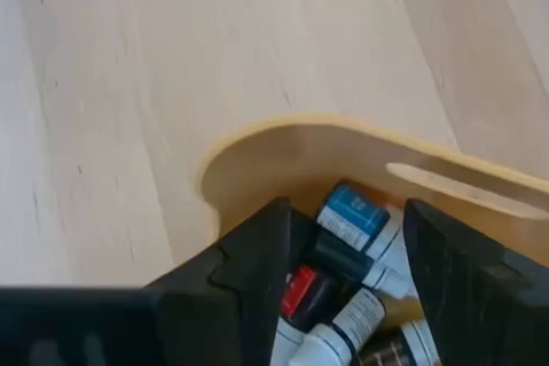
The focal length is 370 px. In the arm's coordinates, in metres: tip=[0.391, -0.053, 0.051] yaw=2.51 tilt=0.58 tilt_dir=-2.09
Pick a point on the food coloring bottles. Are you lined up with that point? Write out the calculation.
Food coloring bottles: at (343, 263)
Where the gripper would land: (346, 225)
Gap right in the picture ≈ -0.001 m
Gap up in the picture ≈ -0.014 m
Picture right, in the arm's axes = (cos(yaw), sin(yaw)) = (cos(2.51), sin(2.51)) = (-0.807, 0.590)
Picture up, in the arm's axes = (-sin(yaw), cos(yaw)) = (-0.590, -0.807)
Move = gap right × picture right + gap up × picture up = -0.001 × (-0.807, 0.590) + (-0.014) × (-0.590, -0.807) = (0.009, 0.011) m
Goal = tip + move = (0.391, -0.053) + (0.009, 0.011) = (0.400, -0.042) m
Distance to move = √(0.009² + 0.011²) = 0.014 m
Lined up (within 0.02 m)? 0.014 < 0.02, so yes
